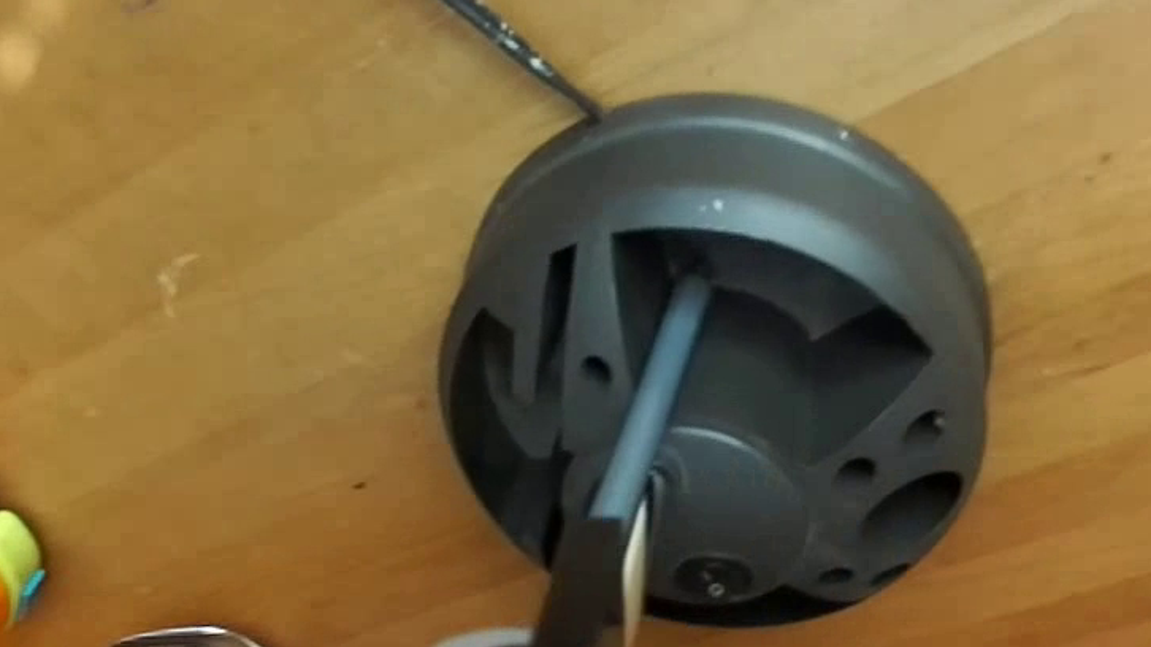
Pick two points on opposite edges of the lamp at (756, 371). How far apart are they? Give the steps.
Physical span ≈ 15.2 cm
Endpoints: (463, 276), (983, 445)
Apparent span = √((983 - 463)² + (445 - 276)²) = 547 px
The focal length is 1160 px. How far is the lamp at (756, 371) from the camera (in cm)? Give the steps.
Distance = focal length × physical span / apparent span = 1160 × 15.2 / 547 = 32.2 cm
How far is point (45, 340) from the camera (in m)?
0.425
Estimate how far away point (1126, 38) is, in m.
0.310
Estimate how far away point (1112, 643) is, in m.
0.456
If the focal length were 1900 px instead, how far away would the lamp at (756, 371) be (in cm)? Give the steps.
Distance = focal length × physical span / apparent span = 1900 × 15.2 / 547 = 52.8 cm
